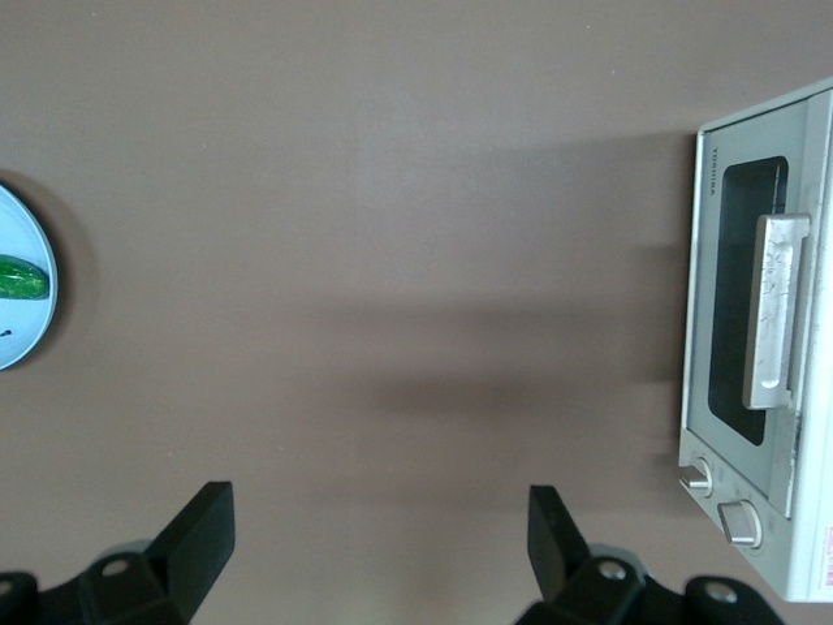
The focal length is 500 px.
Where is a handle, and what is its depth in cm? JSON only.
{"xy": [777, 307], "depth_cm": 33.4}
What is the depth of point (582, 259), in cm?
52.1
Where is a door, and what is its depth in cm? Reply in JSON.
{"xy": [728, 391], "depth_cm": 43.5}
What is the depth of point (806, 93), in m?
0.326
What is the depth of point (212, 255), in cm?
53.4
